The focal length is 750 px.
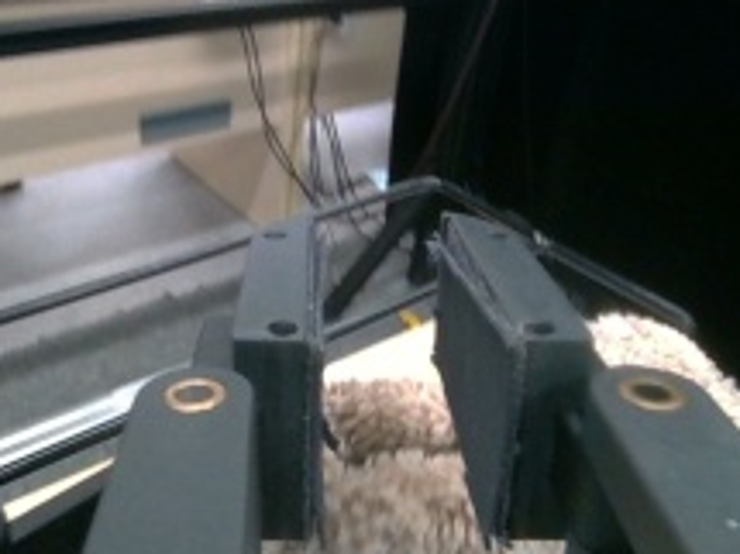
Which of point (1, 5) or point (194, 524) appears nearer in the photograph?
point (194, 524)

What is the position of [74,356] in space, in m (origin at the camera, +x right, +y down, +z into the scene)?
(-0.587, 0.156, 1.442)

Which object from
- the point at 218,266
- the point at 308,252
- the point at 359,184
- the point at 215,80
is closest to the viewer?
the point at 308,252

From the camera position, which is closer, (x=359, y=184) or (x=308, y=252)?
(x=308, y=252)

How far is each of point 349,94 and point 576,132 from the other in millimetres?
526

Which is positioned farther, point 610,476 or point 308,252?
point 308,252

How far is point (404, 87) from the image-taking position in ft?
4.858

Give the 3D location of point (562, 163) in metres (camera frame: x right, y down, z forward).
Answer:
(0.402, -0.242, 1.608)

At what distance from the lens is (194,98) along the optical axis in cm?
150.8

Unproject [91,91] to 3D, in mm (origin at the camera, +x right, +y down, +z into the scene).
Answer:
(-528, -352, 1354)

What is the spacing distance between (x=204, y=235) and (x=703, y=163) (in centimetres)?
112.5

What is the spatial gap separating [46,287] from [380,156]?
0.974 metres

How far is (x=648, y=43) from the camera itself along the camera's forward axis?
1374 mm

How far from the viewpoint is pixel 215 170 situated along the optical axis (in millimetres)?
1998

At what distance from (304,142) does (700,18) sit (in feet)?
2.828

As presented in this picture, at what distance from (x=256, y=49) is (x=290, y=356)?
1556 millimetres

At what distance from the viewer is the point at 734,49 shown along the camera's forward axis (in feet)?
4.109

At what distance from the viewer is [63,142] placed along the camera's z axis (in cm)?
137.1

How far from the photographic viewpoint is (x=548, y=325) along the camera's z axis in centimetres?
8.2

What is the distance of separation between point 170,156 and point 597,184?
4.076ft

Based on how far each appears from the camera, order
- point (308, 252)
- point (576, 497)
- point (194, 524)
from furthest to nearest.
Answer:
point (308, 252)
point (576, 497)
point (194, 524)

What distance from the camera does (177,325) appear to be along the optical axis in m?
1.561

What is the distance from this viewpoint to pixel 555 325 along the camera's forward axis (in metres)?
0.081
